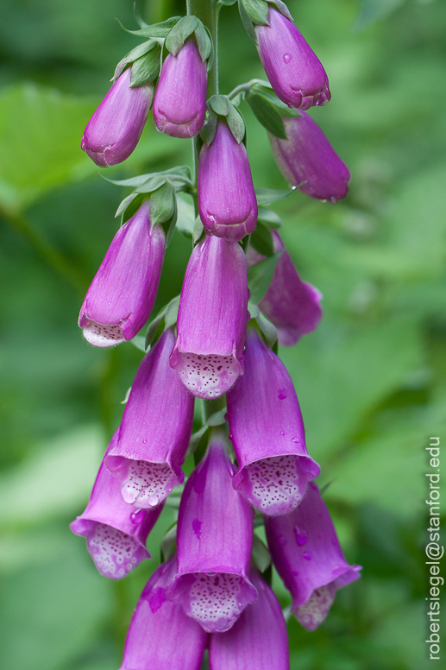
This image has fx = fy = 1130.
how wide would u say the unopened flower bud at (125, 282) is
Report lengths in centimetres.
1.5 cm
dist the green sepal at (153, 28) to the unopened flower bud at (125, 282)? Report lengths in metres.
0.061 m
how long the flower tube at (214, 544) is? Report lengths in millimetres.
48 mm
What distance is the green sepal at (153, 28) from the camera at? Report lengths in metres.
0.270 m
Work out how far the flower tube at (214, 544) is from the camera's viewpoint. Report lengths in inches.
10.5 in
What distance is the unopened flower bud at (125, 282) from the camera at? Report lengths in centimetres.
26.8 cm
